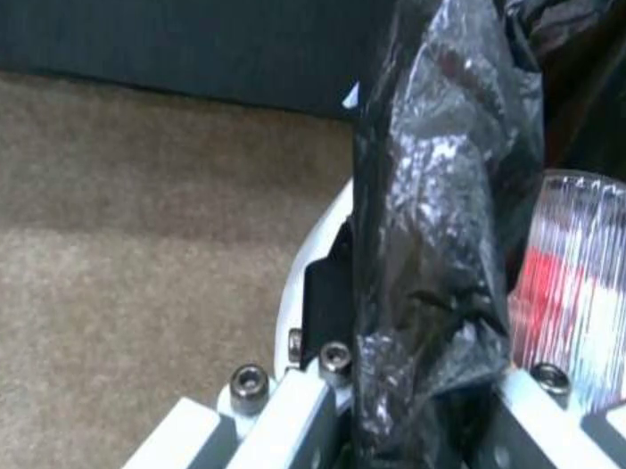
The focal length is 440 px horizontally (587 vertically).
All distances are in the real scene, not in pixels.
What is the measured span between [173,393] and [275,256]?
14.9cm

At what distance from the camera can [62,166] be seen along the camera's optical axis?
439 mm

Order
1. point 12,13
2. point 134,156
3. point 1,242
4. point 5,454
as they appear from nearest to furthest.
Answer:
1. point 12,13
2. point 5,454
3. point 1,242
4. point 134,156

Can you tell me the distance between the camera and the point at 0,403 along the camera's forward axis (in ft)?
1.167

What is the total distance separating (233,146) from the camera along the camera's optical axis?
0.507m

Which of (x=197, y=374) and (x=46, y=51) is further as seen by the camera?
(x=197, y=374)

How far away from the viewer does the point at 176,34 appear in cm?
24.9

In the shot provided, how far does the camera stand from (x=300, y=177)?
20.52 inches

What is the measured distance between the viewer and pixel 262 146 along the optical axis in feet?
1.704

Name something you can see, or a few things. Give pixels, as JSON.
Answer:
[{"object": "clear bottle", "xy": [580, 288]}, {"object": "bin liner", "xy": [433, 227]}]

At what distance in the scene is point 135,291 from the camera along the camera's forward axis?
41.8 cm

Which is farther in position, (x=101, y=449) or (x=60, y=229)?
(x=60, y=229)

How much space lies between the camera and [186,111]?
0.505m

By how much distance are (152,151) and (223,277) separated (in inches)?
5.14

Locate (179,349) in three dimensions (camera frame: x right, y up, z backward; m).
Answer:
(-0.125, -0.082, -0.411)

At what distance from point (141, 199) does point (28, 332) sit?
0.135 metres

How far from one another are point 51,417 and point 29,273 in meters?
0.101

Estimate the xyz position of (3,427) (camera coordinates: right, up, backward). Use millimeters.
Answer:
(-249, -117, -351)
